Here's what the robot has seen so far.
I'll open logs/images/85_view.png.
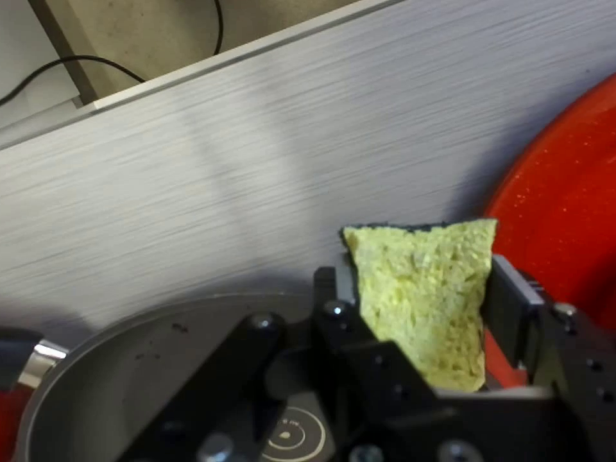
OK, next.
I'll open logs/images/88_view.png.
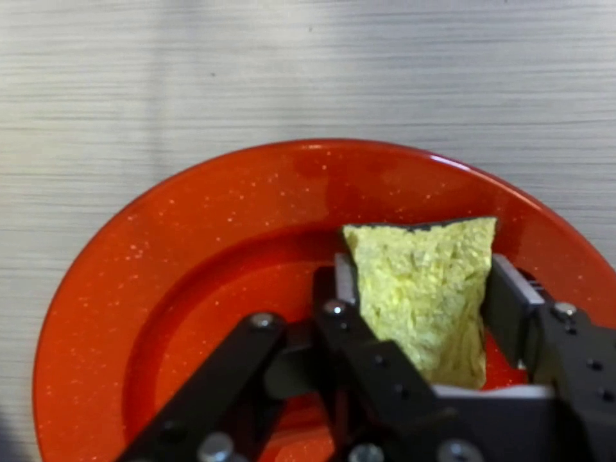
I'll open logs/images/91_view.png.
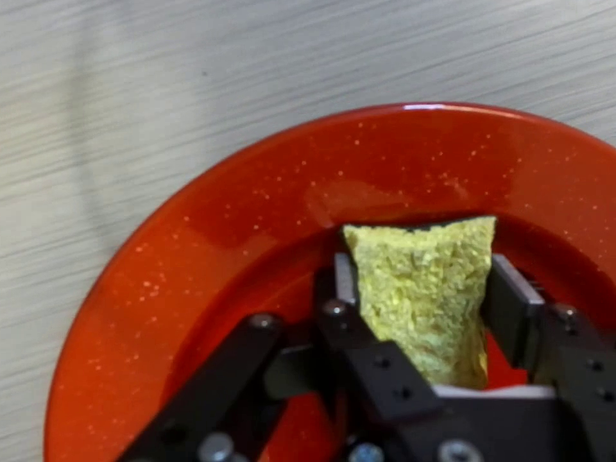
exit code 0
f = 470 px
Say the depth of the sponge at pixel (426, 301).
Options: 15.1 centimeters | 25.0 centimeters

15.1 centimeters

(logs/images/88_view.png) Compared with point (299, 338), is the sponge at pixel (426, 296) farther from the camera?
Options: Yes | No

Yes

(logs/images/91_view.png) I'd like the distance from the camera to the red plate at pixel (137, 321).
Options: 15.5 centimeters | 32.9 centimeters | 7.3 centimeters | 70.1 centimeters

15.5 centimeters

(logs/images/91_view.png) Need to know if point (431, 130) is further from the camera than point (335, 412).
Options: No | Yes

Yes

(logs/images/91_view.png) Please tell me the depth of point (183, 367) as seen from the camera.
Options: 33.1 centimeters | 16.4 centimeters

16.4 centimeters

